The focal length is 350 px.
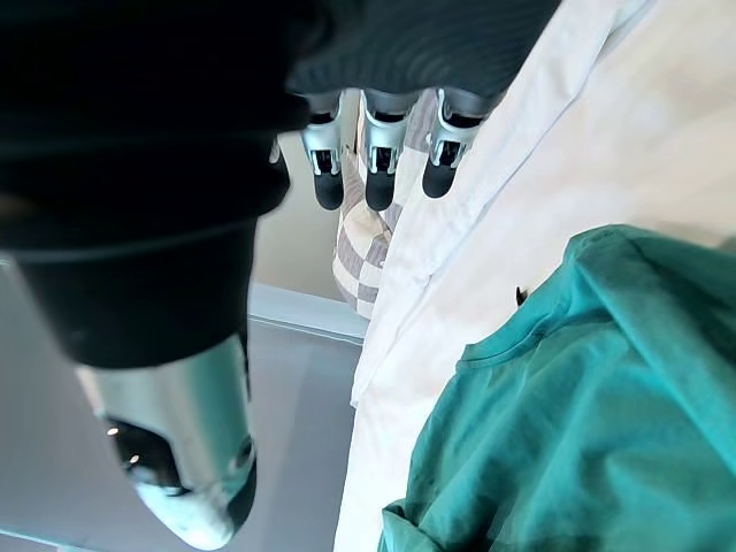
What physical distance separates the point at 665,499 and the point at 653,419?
2.5cm

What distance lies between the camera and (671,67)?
6.56 inches

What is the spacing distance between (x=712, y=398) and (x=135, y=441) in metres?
0.14

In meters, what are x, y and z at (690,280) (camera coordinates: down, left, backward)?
(-0.003, -0.114, -0.118)

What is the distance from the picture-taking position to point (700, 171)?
14.0 centimetres

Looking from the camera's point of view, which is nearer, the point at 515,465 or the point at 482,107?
the point at 482,107

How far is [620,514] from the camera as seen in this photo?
119mm

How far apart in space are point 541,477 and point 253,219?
16.8 centimetres

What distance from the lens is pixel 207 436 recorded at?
0.220 ft

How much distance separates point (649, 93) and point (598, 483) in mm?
190

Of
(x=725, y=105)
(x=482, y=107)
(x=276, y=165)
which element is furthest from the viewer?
(x=725, y=105)

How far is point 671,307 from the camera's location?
0.11 meters

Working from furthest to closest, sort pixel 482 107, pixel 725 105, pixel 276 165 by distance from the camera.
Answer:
pixel 725 105, pixel 482 107, pixel 276 165

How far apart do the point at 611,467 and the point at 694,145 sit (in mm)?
138

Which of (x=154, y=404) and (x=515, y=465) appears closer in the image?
(x=154, y=404)

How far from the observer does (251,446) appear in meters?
0.08

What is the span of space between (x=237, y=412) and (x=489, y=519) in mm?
172

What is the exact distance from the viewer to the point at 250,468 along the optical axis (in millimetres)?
79

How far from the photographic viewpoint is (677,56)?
16.5 cm

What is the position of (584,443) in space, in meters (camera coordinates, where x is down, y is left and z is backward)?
(0.059, -0.087, -0.133)

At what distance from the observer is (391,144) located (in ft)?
0.48

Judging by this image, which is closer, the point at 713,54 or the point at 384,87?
the point at 384,87

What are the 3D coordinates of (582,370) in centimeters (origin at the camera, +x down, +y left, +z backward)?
(3.4, -9.5, -14.6)
